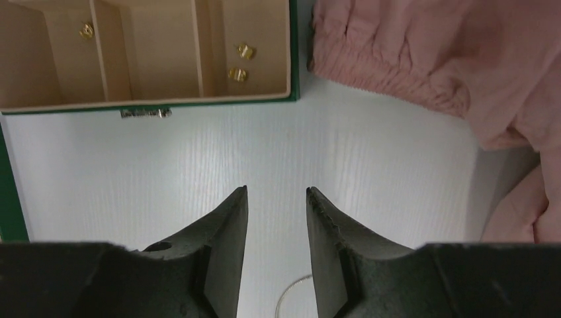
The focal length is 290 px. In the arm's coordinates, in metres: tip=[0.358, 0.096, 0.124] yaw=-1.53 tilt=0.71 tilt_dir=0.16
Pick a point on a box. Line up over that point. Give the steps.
Box: pixel (61, 61)
Spot straight below the gripper: (289, 155)
Gap right in the picture ≈ -0.211 m
Gap up in the picture ≈ 0.085 m
Picture right, in the arm's axes = (cos(yaw), sin(yaw)) = (cos(-1.53), sin(-1.53)) = (0.041, -0.999)
Picture up, in the arm's axes = (-sin(yaw), cos(yaw)) = (0.999, 0.041)
Move = gap right × picture right + gap up × picture up = -0.211 × (0.041, -0.999) + 0.085 × (0.999, 0.041) = (0.076, 0.214) m
New position = tip + move = (0.358, 0.096) + (0.076, 0.214) = (0.434, 0.310) m
Length of the move = √(0.076² + 0.214²) = 0.227 m
Lined up already (within 0.02 m)? 0.227 ≥ 0.02, so no
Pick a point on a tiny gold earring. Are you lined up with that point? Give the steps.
Tiny gold earring: pixel (236, 74)
Spot straight below the gripper: (289, 155)
Gap right in the picture ≈ -0.045 m
Gap up in the picture ≈ 0.071 m
Picture right, in the arm's axes = (cos(yaw), sin(yaw)) = (cos(-1.53), sin(-1.53)) = (0.041, -0.999)
Picture up, in the arm's axes = (-sin(yaw), cos(yaw)) = (0.999, 0.041)
Move = gap right × picture right + gap up × picture up = -0.045 × (0.041, -0.999) + 0.071 × (0.999, 0.041) = (0.069, 0.048) m
New position = tip + move = (0.358, 0.096) + (0.069, 0.048) = (0.427, 0.144) m
Length of the move = √(0.069² + 0.048²) = 0.084 m
Lined up (within 0.02 m)? 0.084 ≥ 0.02, so no
